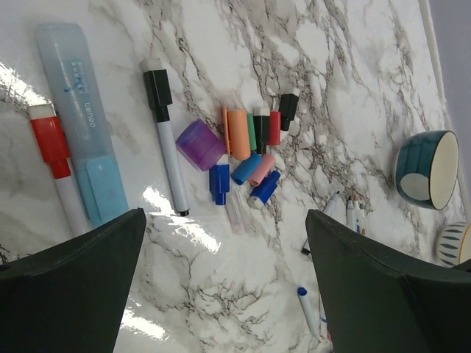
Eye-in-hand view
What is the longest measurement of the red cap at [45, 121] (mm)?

41

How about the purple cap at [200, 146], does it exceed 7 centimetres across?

No.

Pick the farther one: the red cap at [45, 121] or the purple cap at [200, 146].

purple cap

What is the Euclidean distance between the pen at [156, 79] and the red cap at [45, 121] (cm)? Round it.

7

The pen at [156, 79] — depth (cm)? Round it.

18

